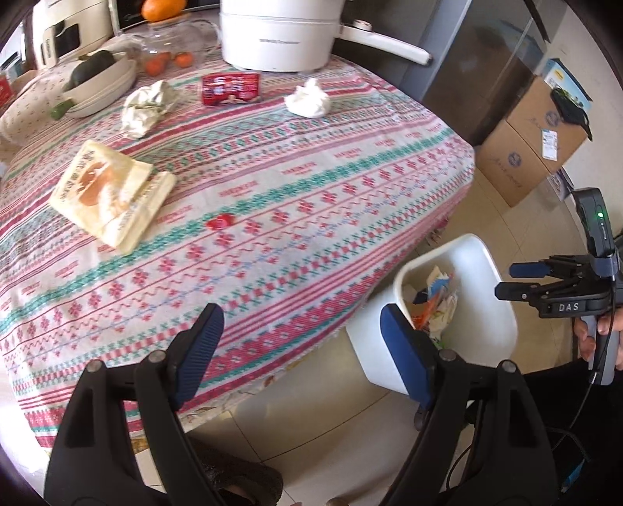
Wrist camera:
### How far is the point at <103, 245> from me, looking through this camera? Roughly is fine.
175 mm.

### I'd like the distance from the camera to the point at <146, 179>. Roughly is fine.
196 mm.

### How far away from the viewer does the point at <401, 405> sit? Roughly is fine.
423 mm.

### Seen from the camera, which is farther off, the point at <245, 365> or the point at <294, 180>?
The point at <294, 180>.

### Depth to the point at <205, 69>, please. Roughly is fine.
337 mm.

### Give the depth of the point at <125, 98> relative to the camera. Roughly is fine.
281 mm.

